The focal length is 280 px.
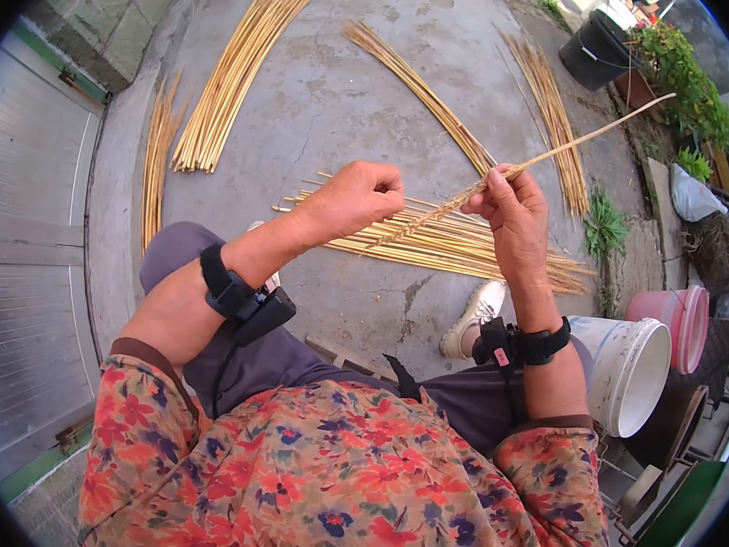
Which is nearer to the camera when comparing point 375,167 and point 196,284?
point 196,284

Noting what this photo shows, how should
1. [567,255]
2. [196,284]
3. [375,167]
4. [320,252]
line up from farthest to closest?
1. [567,255]
2. [320,252]
3. [375,167]
4. [196,284]

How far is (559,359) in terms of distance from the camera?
23.3 centimetres

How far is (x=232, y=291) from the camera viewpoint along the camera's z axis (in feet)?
0.716

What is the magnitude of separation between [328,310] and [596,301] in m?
0.943

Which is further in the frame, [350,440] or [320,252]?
[320,252]

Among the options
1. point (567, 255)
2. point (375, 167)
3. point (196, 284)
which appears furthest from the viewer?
point (567, 255)

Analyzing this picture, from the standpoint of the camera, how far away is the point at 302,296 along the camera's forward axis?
0.690 m

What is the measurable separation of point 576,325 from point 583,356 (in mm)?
497

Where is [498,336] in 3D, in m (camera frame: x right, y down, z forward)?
(0.150, 0.071, 0.283)

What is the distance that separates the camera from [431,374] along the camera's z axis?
71.3cm

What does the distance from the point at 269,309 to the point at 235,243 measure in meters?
0.072

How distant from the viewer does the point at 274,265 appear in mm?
232

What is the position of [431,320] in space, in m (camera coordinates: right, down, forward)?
(0.174, 0.124, 0.710)

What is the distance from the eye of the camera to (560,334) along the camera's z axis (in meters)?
0.235

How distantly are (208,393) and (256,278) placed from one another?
0.201m

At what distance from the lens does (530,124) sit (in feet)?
2.470

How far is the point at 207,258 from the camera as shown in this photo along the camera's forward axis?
21.8cm

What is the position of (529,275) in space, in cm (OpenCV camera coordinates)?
(15.6, 0.2, 23.3)

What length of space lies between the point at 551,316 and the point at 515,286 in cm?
5.0

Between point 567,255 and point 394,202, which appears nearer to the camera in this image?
point 394,202

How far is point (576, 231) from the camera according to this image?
74.7 cm

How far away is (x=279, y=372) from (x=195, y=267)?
20.4 centimetres
